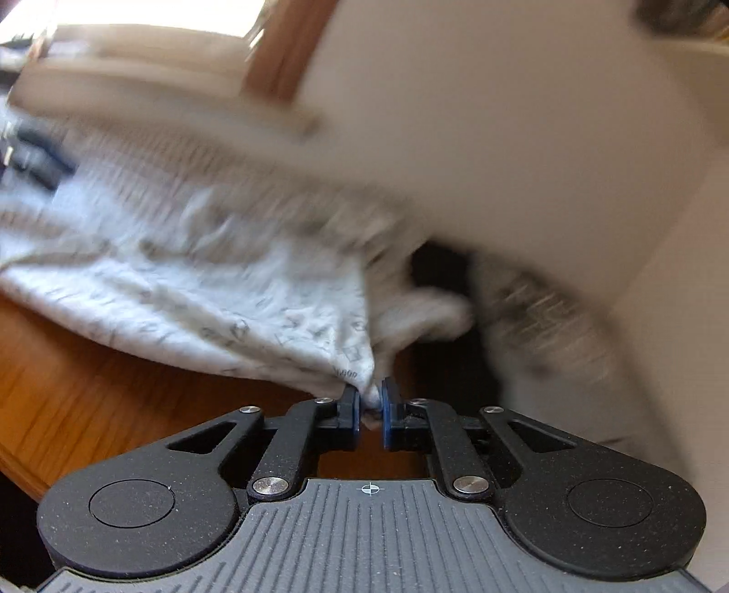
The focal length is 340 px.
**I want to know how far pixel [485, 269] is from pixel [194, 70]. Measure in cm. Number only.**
53.6

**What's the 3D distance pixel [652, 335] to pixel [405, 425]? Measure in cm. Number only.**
51.0

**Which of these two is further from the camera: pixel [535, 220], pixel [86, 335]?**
pixel [535, 220]

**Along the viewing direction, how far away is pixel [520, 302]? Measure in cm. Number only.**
37.3

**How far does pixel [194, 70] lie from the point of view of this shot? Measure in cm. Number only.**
39.6

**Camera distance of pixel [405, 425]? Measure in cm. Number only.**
9.2

